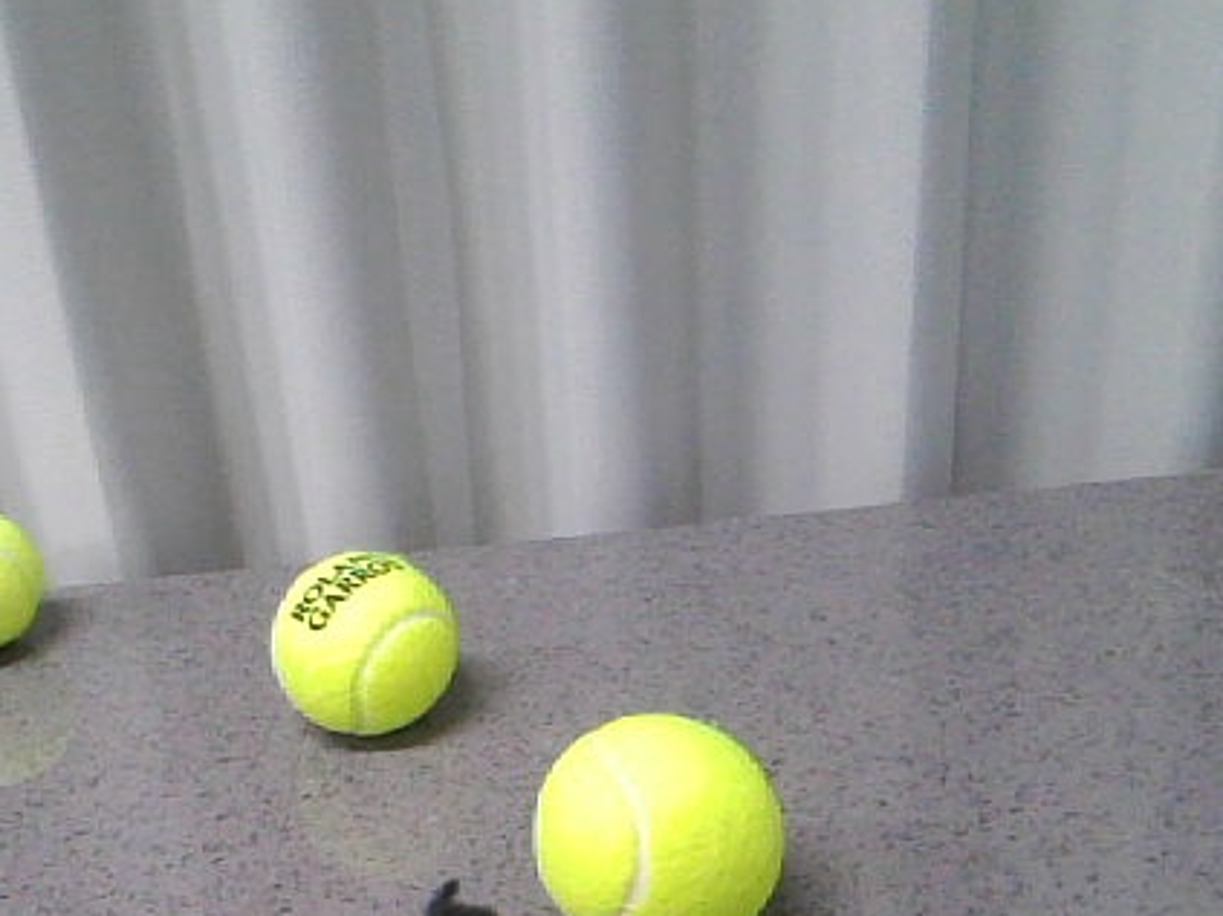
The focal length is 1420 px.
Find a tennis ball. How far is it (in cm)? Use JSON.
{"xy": [660, 833], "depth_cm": 36.2}
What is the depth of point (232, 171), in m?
0.634
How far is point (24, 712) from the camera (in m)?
0.579
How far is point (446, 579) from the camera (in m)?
0.652
